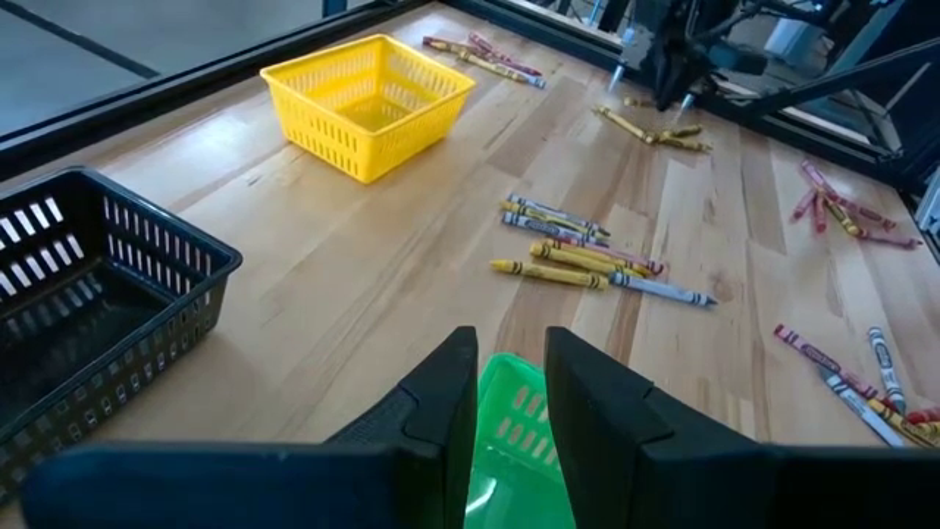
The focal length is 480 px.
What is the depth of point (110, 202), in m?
0.248
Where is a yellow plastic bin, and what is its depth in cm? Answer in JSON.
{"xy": [370, 100], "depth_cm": 46.8}
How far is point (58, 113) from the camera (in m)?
0.334
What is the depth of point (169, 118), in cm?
38.2
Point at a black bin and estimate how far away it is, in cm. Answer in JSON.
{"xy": [115, 272], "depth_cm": 26.8}
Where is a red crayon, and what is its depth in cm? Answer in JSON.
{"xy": [785, 332], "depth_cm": 37.4}
